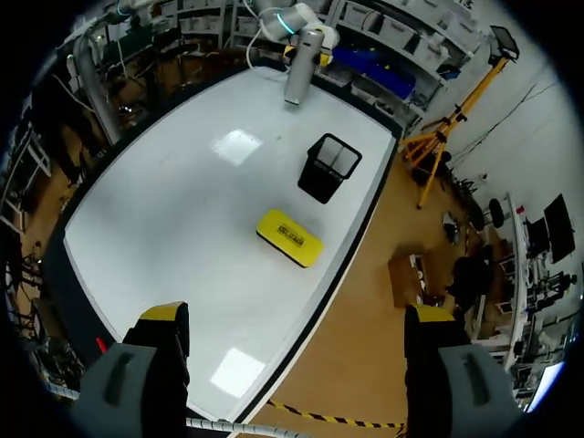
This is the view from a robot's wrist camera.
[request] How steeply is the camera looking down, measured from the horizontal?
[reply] 65 degrees
